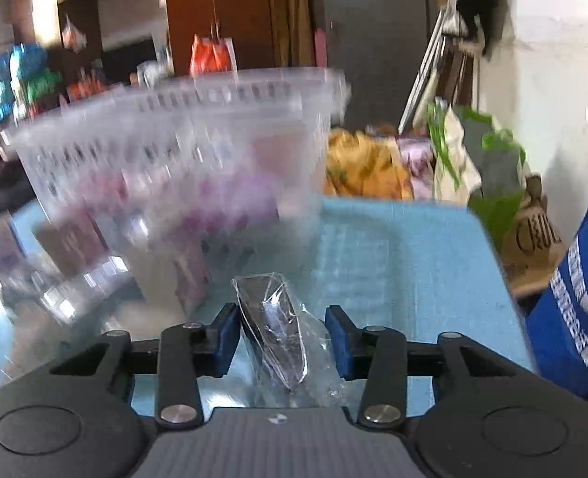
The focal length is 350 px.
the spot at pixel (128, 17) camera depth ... 2.478 m.
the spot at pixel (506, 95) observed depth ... 0.948 m.
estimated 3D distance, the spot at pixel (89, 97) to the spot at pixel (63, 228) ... 2.987 m.
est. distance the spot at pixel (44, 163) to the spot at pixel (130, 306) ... 0.147 m.
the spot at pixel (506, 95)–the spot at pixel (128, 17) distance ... 3.144 m.
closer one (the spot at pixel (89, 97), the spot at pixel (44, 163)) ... The spot at pixel (44, 163).
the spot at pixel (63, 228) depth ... 0.205 m.
